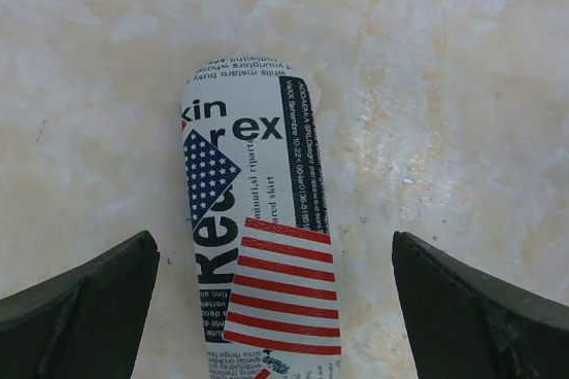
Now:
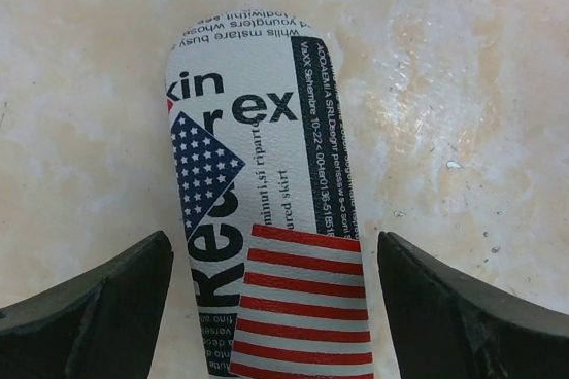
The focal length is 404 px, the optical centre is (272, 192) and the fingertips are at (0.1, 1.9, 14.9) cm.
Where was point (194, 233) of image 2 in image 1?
[199, 224]
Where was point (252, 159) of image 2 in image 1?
[246, 167]
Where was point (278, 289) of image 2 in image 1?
[265, 270]
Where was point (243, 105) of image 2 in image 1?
[241, 126]
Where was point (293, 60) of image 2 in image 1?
[280, 93]
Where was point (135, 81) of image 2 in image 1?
[153, 108]
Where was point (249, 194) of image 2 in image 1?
[244, 194]
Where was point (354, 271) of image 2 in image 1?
[325, 259]
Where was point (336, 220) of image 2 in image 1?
[311, 218]
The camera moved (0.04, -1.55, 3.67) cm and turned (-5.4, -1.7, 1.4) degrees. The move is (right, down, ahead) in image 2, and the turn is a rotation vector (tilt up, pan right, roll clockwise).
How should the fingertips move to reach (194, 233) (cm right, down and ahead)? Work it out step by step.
Match in image 1: (199, 224)
Lens distortion: small
Without the rotation = (199, 224) rotated by (5.4, 1.7, -1.4) degrees = (212, 187)
Disparity in y = 187 − 233 = -46 px
Pixels from centre = 187 − 192 = -5 px
Depth = (focal length × move down − pixels from centre × move ahead) / disparity = (404 × (-1.55) − (-5) × 3.67) / (-46) = (-626.2 − (-18.35)) / (-46) = -607.85 / (-46) = 13.2 cm
Right of the camera = (x − centre x) × depth / focal length = (194 − 272) × 13.2 / 404 = -2.5 cm
Down from the camera = (y − centre y) × depth / focal length = (233 − 192) × 13.2 / 404 = 1.3 cm
Offset = (right, down, depth) − fingertips = (-2.5, 1.3, 13.2) − (0.1, 1.9, 14.9) = (-2.6, -0.6, -1.7) cm
Between the fingers? maybe
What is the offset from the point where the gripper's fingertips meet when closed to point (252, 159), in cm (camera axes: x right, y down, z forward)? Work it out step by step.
Match in image 1: (246, 167)
Lens distortion: small
Without the rotation = (246, 167) rotated by (5.4, 1.7, -1.4) degrees = (257, 129)
Disparity in y = 129 − 159 = -30 px
Pixels from centre = 129 − 192 = -63 px
Depth = (focal length × move down − pixels from centre × move ahead) / disparity = (404 × (-1.55) − (-63) × 3.67) / (-30) = (-626.2 − (-231.21)) / (-30) = -394.99 / (-30) = 13.2 cm
Right of the camera = (x − centre x) × depth / focal length = (252 − 272) × 13.2 / 404 = -0.7 cm
Down from the camera = (y − centre y) × depth / focal length = (159 − 192) × 13.2 / 404 = -1.1 cm
Offset = (right, down, depth) − fingertips = (-0.7, -1.1, 13.2) − (0.1, 1.9, 14.9) = (-0.8, -3.0, -1.7) cm
Between the fingers? no
